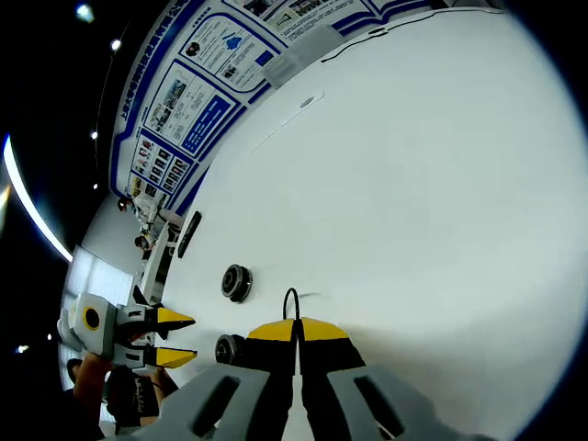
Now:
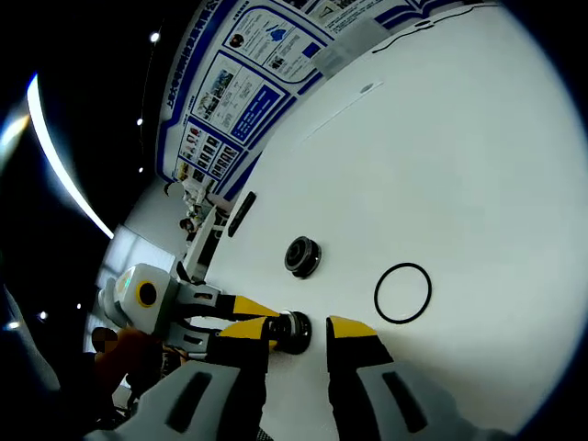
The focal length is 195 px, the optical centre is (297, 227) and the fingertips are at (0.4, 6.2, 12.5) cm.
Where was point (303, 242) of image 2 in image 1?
[235, 269]
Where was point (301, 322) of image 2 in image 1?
[237, 345]
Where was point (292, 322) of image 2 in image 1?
[231, 345]
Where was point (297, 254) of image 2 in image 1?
[230, 281]
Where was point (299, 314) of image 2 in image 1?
[237, 337]
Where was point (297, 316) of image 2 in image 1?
[234, 339]
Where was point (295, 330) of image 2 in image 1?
[234, 351]
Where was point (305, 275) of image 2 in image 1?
[240, 299]
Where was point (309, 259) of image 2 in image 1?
[241, 285]
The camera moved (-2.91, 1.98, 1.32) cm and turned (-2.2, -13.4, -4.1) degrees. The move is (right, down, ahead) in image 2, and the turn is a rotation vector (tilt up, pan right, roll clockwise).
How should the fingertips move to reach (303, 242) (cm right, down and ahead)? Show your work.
Same point in image 1: (235, 269)
Lens distortion: too large to triangulate
Estimated depth ≈ 20.6 cm
Right of the camera = (x - centre x) × depth / focal length = (303 - 297) × 20.6 / 195 = 0.6 cm
Down from the camera = (y - centre y) × depth / focal length = (242 - 227) × 20.6 / 195 = 1.6 cm
Offset = (right, down, depth) - fingertips = (0.6, 1.6, 20.6) - (0.4, 6.2, 12.5) = (0.2, -4.6, 8.1) cm
Would closing now pinch that exact spot? no
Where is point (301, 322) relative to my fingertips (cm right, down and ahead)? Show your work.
Same point in image 1: (237, 345)
Lens distortion: too large to triangulate
Estimated depth ≈ 15.9 cm
Right of the camera ≈ 0.4 cm
Down from the camera ≈ 8.5 cm
Offset = (right, down, depth) - fingertips = (0.4, 8.5, 15.9) - (0.4, 6.2, 12.5) = (0.0, 2.3, 3.4) cm
Would closing now pinch that exact spot? no
